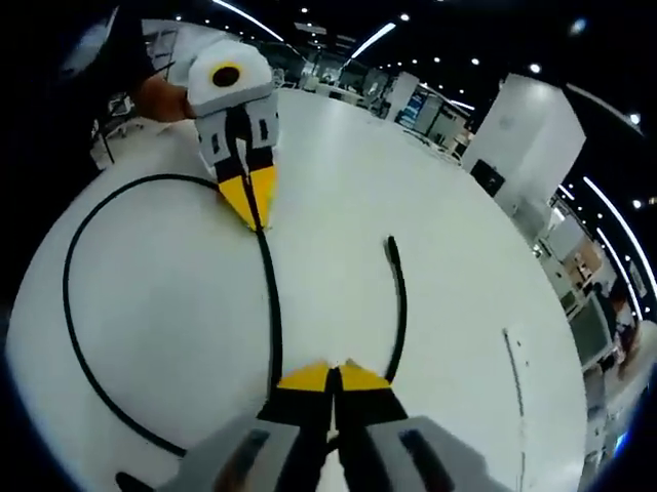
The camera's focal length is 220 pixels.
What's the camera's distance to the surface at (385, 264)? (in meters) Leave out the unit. 0.193
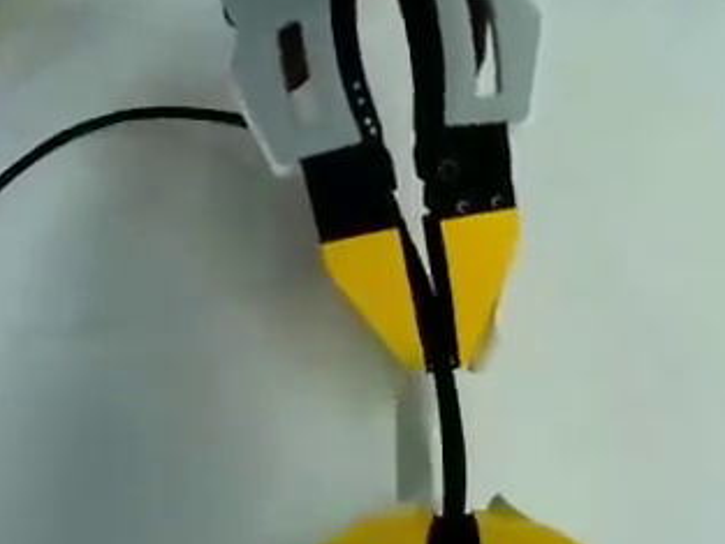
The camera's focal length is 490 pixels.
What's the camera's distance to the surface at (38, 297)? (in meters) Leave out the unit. 0.164
